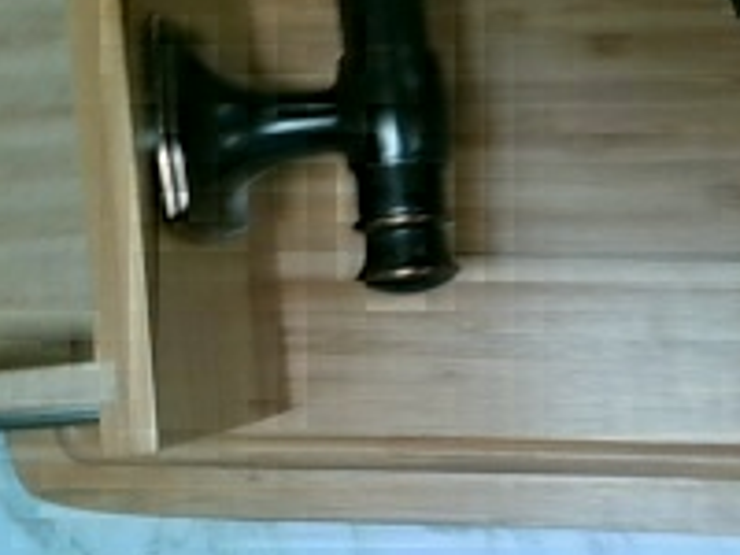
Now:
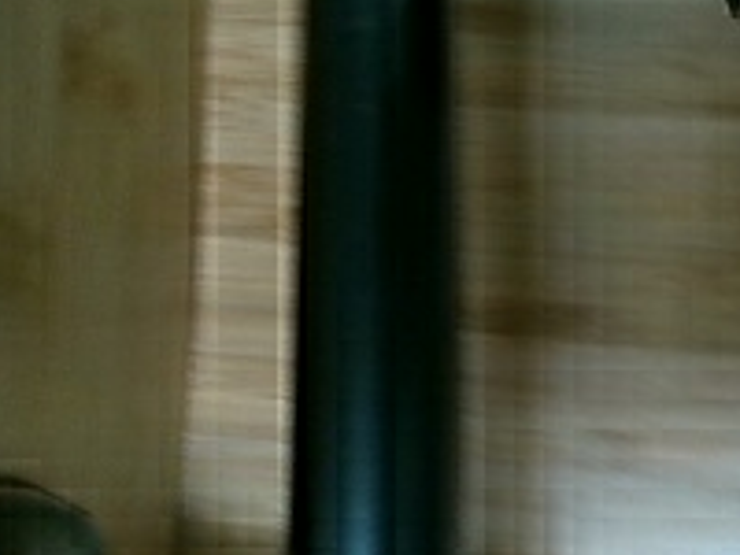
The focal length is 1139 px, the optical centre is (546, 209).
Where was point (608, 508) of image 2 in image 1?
[514, 54]
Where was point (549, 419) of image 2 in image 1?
[476, 8]
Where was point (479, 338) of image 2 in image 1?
out of view
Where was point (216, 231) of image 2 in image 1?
out of view
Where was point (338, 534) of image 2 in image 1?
[373, 35]
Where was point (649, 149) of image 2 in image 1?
out of view
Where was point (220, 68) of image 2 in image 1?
out of view
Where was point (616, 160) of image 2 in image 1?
out of view
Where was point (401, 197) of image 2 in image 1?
out of view
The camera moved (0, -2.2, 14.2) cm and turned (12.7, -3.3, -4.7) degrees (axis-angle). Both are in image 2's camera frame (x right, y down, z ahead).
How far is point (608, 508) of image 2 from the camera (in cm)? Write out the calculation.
In image 1: (514, 54)
Lens distortion: small
With the camera's turn undone = (514, 54) rotated by (-12.7, 3.3, 4.7) degrees = (582, 308)
Parallax in y = 308 - 508 = -200 px
Pixels from centre = 308 - 209 = 99 px
Depth = (focal length × move down - pixels from centre × move ahead) / parallax = (1139 × (-2.2) - 99 × 14.2) / (-200) = (-2505.8 - 1405.8) / (-200) = -3911.6 / (-200) = 19.6 cm
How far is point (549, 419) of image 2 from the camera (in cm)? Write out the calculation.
In image 1: (476, 8)
Lens distortion: small
With the camera's turn undone = (476, 8) rotated by (-12.7, 3.3, 4.7) degrees = (549, 260)
Parallax in y = 260 - 419 = -159 px
Pixels from centre = 260 - 209 = 51 px
Depth = (focal length × move down - pixels from centre × move ahead) / parallax = (1139 × (-2.2) - 51 × 14.2) / (-159) = (-2505.8 - 724.2) / (-159) = -3230 / (-159) = 20.3 cm
